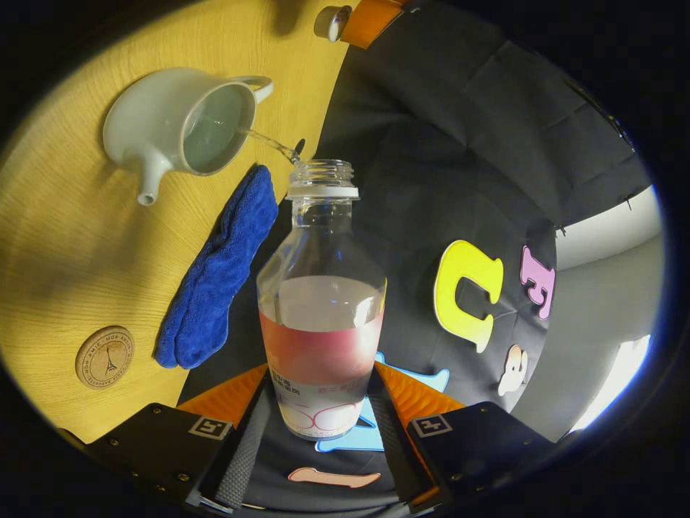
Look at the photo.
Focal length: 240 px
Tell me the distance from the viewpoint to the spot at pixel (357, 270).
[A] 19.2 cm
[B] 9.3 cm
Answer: [B]
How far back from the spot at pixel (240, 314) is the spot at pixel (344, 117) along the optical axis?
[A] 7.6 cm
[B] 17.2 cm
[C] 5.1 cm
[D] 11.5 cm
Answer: [D]
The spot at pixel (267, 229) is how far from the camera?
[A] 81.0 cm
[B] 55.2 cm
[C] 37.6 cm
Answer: [C]
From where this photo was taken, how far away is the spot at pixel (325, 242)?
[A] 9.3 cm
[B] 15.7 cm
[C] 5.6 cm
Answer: [A]
